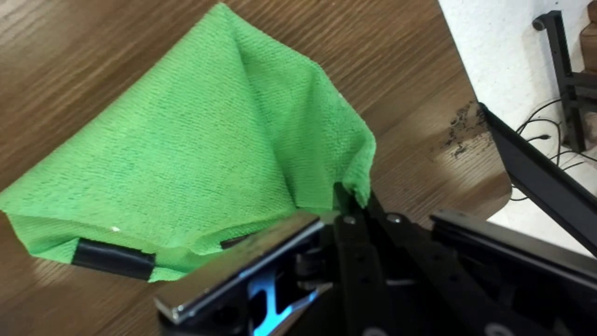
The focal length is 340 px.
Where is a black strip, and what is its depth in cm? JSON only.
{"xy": [114, 258], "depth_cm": 22.7}
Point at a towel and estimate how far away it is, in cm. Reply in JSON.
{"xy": [186, 154], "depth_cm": 21.1}
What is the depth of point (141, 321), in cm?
27.1
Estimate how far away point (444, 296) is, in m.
0.081
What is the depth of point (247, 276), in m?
0.096
